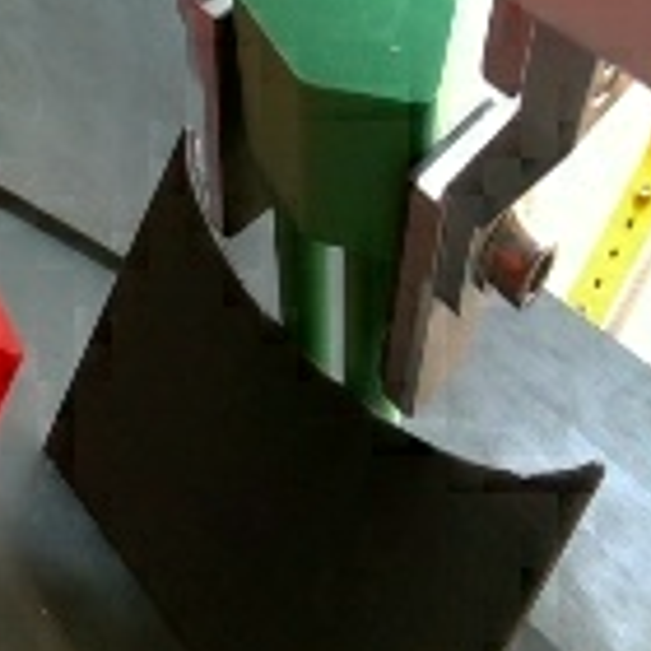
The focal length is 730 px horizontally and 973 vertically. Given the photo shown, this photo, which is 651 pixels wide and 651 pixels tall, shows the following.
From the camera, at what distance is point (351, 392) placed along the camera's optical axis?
155mm

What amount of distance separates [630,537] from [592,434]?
0.057 metres

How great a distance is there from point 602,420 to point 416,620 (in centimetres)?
32.9

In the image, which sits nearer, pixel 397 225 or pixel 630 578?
pixel 397 225

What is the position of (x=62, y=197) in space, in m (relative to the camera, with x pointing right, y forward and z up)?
(-0.153, 0.423, 0.056)

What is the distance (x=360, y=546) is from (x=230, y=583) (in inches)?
1.27

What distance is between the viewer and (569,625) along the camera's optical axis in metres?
0.350

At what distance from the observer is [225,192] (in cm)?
14.7

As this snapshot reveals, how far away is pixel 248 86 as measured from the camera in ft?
0.427

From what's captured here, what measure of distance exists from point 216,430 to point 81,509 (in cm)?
4.2

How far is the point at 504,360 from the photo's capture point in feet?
1.509

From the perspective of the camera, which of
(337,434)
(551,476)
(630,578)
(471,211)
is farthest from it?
(630,578)

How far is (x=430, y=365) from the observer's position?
131 millimetres

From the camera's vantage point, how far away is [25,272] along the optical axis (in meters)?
0.322

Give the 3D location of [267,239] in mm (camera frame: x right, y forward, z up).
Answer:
(-41, 519, 45)

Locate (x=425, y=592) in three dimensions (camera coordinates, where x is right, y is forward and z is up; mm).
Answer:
(19, 139, -39)

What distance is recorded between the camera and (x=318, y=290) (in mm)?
154

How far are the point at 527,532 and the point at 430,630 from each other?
0.076 feet

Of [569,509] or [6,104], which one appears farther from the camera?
[6,104]

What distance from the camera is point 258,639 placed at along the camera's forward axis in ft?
0.502

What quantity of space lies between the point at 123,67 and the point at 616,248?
0.364m

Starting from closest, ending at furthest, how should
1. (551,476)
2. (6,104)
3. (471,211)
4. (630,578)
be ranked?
(471,211), (551,476), (630,578), (6,104)

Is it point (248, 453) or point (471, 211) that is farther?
point (248, 453)
